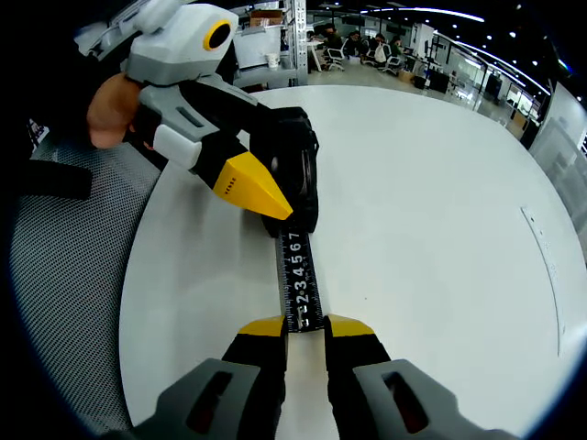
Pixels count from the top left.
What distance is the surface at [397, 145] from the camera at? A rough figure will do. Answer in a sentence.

In camera coordinates, the surface at [397, 145] has a depth of 237 millimeters.

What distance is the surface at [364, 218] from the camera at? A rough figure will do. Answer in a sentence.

In camera coordinates, the surface at [364, 218] has a depth of 170 millimeters.

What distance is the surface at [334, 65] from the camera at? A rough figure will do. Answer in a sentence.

In camera coordinates, the surface at [334, 65] has a depth of 2914 millimeters.

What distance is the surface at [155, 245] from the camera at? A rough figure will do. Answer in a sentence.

In camera coordinates, the surface at [155, 245] has a depth of 165 millimeters.

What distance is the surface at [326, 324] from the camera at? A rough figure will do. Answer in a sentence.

In camera coordinates, the surface at [326, 324] has a depth of 101 millimeters.

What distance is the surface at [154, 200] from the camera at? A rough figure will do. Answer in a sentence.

In camera coordinates, the surface at [154, 200] has a depth of 202 millimeters.

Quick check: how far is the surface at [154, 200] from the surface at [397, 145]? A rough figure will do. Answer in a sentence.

The distance from the surface at [154, 200] to the surface at [397, 145] is 342 millimeters.

